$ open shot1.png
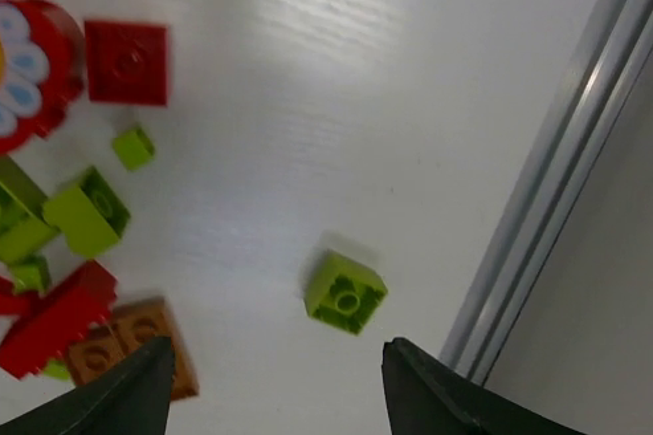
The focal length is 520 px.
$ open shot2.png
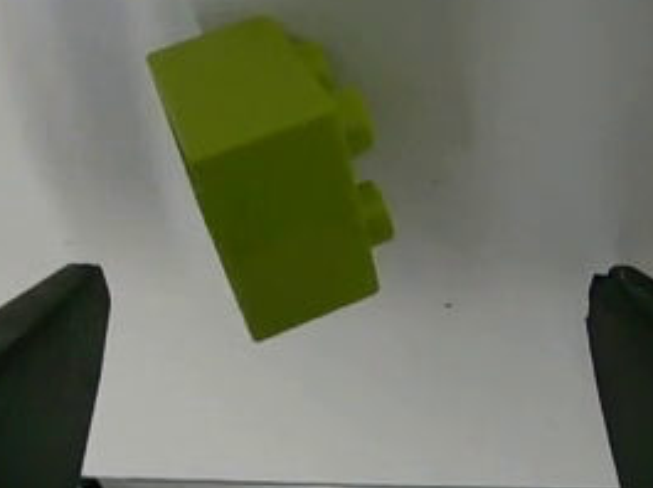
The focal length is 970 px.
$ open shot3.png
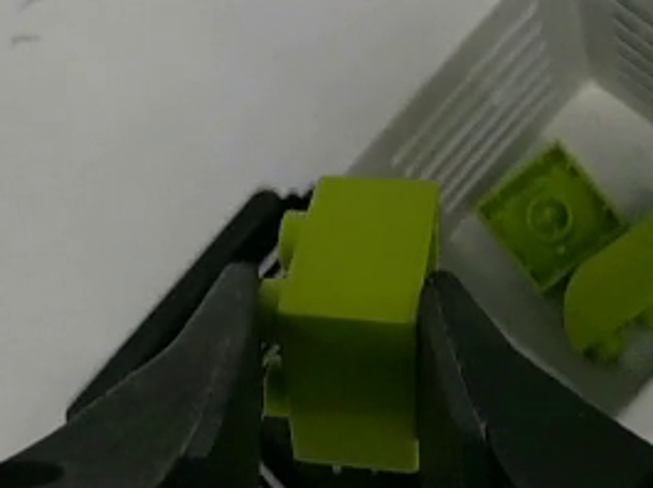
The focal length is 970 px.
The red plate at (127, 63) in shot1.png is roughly three centimetres across.
